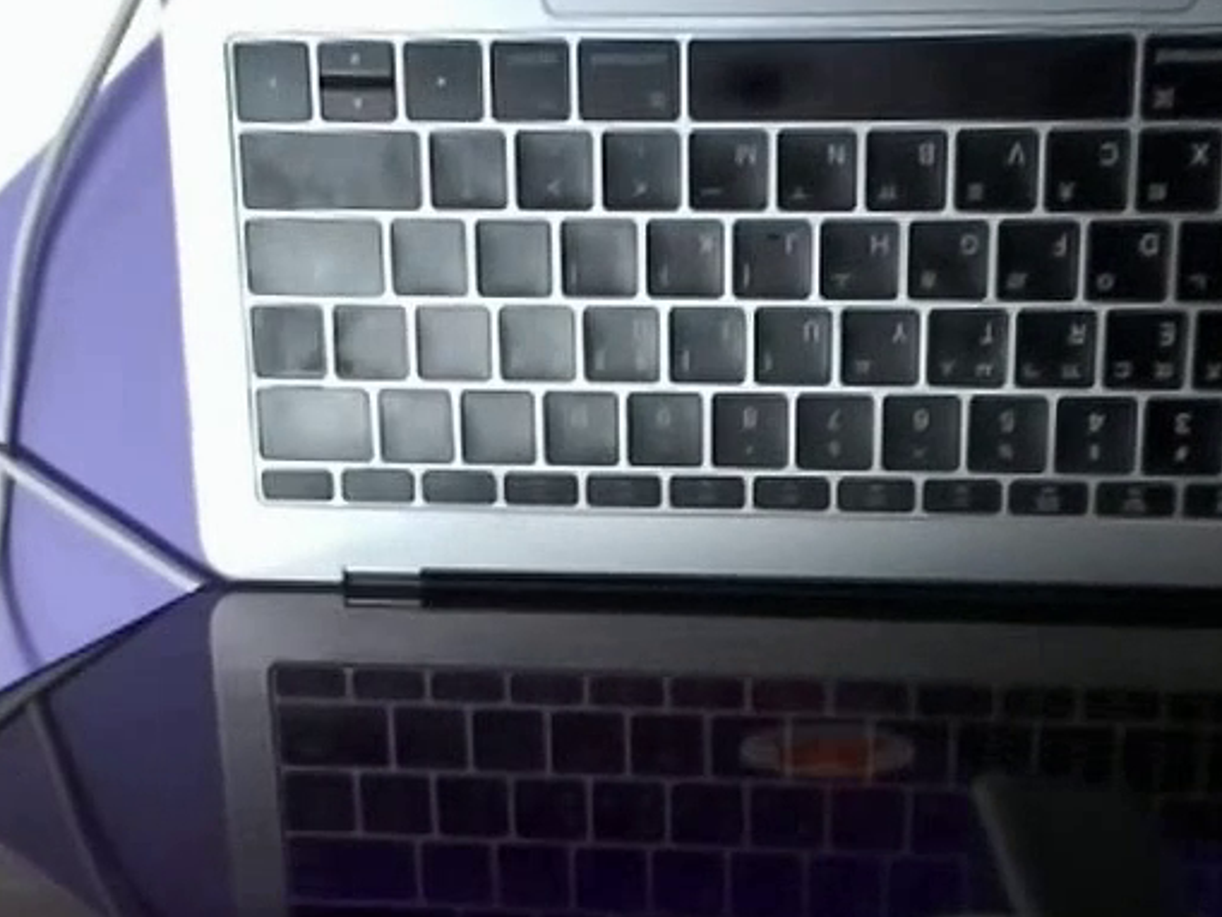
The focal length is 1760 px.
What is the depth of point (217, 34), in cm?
38.3
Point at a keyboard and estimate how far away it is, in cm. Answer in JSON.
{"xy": [743, 272], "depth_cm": 38.2}
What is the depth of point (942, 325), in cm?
38.1
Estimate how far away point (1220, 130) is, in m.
0.367
